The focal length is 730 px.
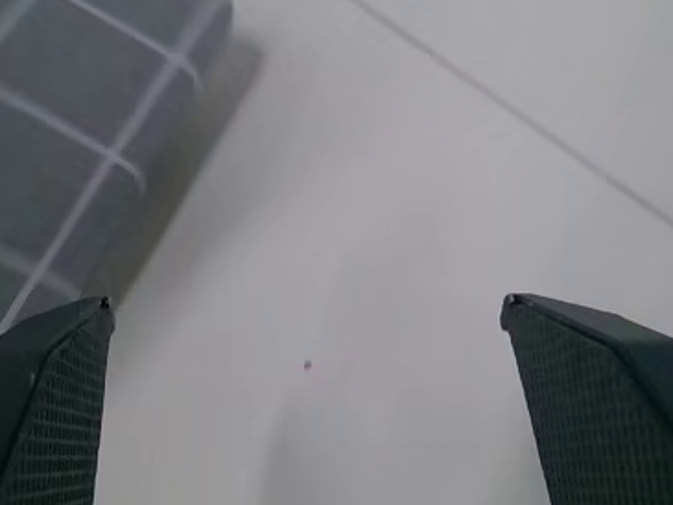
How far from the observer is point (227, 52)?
0.735 feet

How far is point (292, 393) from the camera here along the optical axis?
0.592 ft

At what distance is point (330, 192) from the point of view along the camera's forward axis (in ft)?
0.70

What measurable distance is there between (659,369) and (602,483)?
1.4cm

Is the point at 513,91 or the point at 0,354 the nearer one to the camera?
the point at 0,354

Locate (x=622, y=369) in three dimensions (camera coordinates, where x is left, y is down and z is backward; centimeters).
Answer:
(-2.9, 1.2, -7.8)

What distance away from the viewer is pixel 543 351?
0.316 ft

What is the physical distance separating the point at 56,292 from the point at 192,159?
0.06 meters

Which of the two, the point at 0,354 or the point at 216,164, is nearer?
the point at 0,354

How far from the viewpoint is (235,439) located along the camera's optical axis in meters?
0.17

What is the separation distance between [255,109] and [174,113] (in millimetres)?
32

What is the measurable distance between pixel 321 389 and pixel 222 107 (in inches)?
3.50

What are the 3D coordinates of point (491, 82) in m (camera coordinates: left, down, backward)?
(-0.052, -0.058, -0.255)

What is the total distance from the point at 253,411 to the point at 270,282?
35 mm

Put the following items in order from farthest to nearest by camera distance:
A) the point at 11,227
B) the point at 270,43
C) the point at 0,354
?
the point at 270,43
the point at 11,227
the point at 0,354

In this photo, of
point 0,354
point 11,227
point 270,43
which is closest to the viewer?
point 0,354

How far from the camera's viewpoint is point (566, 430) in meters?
0.09

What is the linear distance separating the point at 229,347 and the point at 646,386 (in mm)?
121

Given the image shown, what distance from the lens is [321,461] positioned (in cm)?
17.5

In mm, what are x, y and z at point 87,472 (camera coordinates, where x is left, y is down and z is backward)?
(30, 27, -84)

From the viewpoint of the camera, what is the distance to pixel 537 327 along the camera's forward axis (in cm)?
9.9

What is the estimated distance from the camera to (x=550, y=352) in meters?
0.09

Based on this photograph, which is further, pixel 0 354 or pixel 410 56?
pixel 410 56
